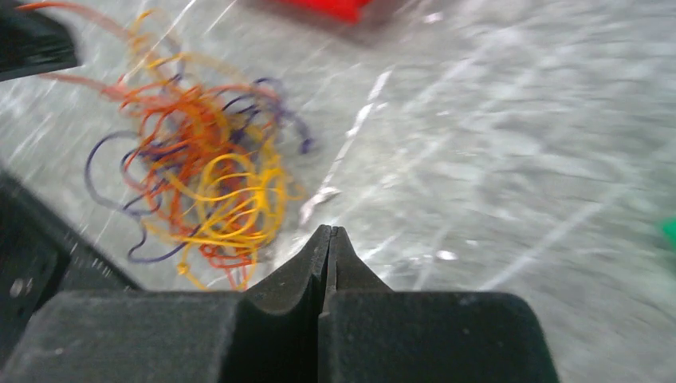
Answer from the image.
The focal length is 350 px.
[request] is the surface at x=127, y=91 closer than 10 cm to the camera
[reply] nope
